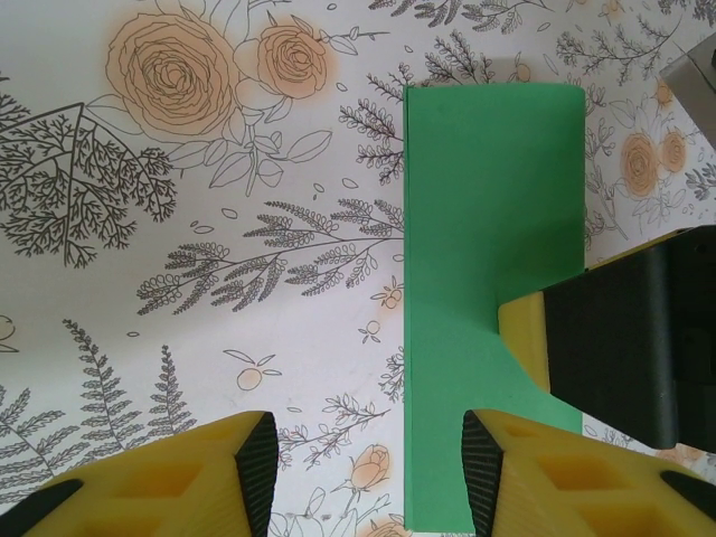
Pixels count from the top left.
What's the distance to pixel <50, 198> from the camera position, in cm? 12.4
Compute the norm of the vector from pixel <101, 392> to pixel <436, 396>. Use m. 0.125
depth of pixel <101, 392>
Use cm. 13.2
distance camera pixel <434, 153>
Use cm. 18.3
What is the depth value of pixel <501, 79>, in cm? 20.7
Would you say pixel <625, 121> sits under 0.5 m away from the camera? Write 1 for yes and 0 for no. 1
